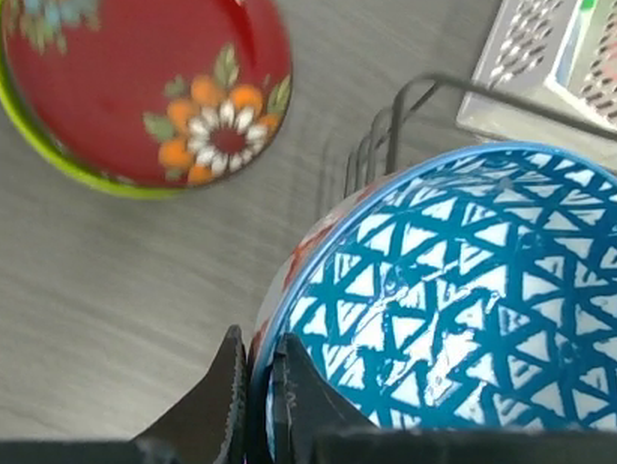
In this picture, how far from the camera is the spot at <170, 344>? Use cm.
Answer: 34.6 centimetres
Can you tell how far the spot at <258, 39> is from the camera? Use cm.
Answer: 35.3 centimetres
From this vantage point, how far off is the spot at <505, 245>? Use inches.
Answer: 7.0 inches
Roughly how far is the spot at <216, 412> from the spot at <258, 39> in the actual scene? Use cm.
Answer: 29.9 centimetres
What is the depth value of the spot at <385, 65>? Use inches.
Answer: 16.9 inches
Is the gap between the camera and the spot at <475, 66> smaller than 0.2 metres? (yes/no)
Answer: no
